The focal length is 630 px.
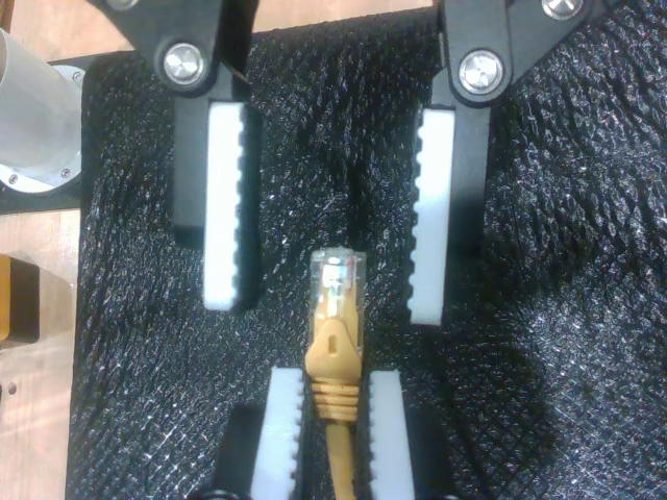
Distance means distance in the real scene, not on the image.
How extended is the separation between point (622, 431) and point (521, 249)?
11.8cm

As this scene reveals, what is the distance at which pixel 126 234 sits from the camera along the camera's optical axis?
46.1cm

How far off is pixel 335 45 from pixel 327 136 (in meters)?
0.065

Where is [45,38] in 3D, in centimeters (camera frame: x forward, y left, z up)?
(64.1, 29.7, 21.1)

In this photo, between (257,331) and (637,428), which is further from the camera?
(257,331)

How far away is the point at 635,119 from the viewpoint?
0.394 metres

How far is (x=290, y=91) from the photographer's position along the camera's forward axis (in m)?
0.448

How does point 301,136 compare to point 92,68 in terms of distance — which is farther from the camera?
point 92,68

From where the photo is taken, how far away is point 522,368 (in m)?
0.381

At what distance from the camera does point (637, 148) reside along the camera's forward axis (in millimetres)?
390

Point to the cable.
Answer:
[337, 311]

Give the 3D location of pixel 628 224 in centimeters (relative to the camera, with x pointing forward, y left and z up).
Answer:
(38.4, -17.3, 1.4)

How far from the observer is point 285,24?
0.583 meters

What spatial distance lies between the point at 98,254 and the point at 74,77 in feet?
0.743

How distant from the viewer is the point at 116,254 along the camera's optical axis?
18.15 inches

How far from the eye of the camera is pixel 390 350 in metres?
0.400

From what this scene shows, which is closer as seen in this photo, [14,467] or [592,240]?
[592,240]

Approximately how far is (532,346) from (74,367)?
315 millimetres
